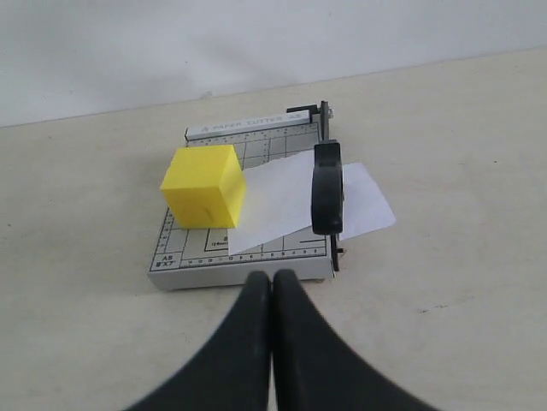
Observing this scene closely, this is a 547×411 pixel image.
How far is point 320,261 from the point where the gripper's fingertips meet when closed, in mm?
268

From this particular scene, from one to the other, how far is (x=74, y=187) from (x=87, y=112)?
197 mm

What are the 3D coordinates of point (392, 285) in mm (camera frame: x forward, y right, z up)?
(387, 113, -94)

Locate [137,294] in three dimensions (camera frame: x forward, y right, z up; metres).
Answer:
(0.441, -0.137, -0.117)

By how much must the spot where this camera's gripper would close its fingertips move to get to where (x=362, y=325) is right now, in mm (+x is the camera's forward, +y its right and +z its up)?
(246, 81, -90)

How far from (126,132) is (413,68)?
0.45m

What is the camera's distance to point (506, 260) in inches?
14.99

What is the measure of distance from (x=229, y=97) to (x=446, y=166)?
0.35 m

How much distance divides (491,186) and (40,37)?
0.65m

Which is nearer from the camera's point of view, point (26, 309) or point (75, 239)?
point (26, 309)

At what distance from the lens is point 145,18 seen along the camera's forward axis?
61.0cm

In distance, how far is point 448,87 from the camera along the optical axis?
0.57 meters

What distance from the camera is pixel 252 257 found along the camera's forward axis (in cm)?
39.6

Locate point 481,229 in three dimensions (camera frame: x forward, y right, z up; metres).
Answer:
(0.408, 0.204, -0.046)

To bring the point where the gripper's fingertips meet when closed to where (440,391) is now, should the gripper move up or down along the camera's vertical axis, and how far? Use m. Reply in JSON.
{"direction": "down", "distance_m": 0.122}

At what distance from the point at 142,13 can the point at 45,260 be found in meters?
0.36

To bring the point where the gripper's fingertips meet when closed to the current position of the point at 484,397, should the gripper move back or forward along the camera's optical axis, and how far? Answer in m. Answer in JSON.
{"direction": "forward", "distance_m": 0.189}

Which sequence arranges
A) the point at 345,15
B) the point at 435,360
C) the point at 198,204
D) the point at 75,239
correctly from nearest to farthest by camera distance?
the point at 435,360 → the point at 198,204 → the point at 75,239 → the point at 345,15

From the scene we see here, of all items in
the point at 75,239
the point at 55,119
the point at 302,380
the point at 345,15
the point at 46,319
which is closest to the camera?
the point at 302,380

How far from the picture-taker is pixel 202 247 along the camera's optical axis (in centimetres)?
41.8

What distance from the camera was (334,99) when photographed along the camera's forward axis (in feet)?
2.01

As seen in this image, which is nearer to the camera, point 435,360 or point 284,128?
point 435,360

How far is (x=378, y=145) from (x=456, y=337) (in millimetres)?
247

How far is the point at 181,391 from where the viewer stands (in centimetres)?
6.5

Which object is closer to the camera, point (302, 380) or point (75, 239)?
point (302, 380)

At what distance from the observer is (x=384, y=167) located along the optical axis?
1.622ft

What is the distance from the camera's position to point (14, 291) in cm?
48.0
